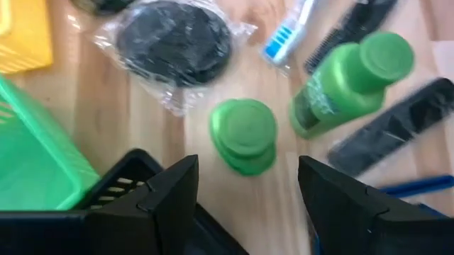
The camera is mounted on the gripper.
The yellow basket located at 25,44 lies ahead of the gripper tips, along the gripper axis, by 7.8 centimetres.
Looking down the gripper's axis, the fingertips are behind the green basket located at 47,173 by 5.3 centimetres.
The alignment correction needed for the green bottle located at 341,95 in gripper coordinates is 4.5 centimetres to the right and 3.3 centimetres up.
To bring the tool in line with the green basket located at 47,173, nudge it left.
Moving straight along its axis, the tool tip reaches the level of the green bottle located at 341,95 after 1.5 centimetres.
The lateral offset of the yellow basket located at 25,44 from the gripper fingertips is 15.7 centimetres to the left.
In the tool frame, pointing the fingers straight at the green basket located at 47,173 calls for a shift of 14.7 centimetres to the left and 3.4 centimetres down.
